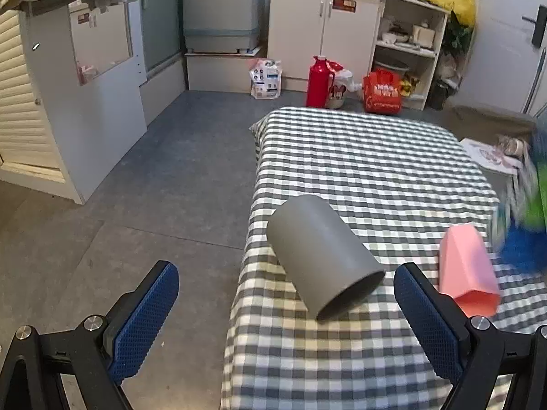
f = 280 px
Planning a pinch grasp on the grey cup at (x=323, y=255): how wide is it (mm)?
Somewhere near 67 mm.

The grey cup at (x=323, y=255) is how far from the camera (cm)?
21.1 cm from the camera.

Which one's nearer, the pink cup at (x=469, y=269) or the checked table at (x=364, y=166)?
The pink cup, by the look of it.

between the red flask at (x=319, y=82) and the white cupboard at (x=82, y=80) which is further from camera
The more distant is the red flask.

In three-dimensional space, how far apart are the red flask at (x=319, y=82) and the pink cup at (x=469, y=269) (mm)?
My estimate is 1463 mm.

